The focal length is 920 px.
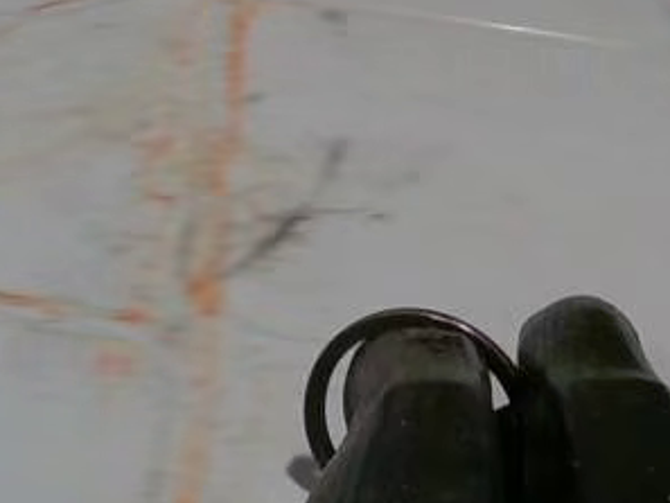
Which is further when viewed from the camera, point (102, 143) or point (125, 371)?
point (102, 143)

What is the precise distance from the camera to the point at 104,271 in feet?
0.455

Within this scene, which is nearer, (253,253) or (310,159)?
(253,253)

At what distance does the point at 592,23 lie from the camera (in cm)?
22.5

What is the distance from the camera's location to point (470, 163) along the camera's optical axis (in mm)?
169

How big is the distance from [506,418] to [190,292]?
0.190 ft

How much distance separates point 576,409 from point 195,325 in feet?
0.225

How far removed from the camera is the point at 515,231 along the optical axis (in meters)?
0.154

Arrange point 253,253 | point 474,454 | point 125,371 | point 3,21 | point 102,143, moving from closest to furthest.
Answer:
point 474,454 → point 125,371 → point 253,253 → point 102,143 → point 3,21

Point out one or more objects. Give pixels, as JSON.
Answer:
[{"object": "metal key ring", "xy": [319, 404]}]

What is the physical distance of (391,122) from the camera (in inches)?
7.02

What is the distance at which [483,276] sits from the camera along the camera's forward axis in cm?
14.4

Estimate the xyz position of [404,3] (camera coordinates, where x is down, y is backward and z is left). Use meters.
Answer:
(-0.060, -0.223, -0.017)

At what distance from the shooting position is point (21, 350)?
125mm

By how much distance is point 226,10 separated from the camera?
0.210 meters

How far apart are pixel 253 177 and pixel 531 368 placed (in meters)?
0.078

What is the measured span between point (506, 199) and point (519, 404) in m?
0.073

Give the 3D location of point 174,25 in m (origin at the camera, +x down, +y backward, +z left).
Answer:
(-0.048, -0.202, 0.034)
